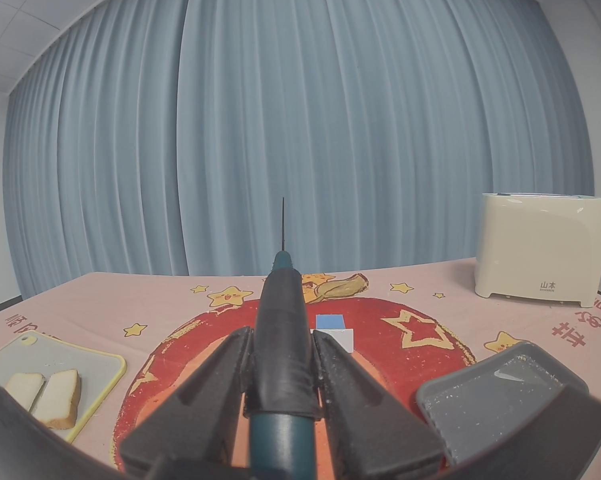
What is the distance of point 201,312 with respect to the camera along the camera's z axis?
0.300 m

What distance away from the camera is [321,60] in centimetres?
74.3

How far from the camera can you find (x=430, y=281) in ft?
1.158

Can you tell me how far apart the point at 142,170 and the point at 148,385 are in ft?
3.627

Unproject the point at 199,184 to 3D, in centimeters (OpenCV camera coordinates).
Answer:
(-47.2, -25.9, 87.9)

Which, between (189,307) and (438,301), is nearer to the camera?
(438,301)

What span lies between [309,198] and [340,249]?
0.267m

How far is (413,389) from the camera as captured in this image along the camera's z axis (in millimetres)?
151

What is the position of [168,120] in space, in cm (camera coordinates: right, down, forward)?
(-64.2, -58.7, 79.5)

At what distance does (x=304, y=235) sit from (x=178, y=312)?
676 millimetres

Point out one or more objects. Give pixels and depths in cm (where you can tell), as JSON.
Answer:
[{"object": "bread", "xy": [52, 396]}, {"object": "knife", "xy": [282, 294], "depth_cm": 9.1}, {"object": "dark grey plate", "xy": [494, 396]}]

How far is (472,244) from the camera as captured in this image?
918mm

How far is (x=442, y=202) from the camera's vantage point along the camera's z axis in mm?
882

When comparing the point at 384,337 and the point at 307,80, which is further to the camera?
the point at 307,80

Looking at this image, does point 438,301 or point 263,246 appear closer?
point 438,301

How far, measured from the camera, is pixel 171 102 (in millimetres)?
781

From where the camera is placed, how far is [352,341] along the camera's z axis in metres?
0.210

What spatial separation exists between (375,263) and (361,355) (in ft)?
2.636
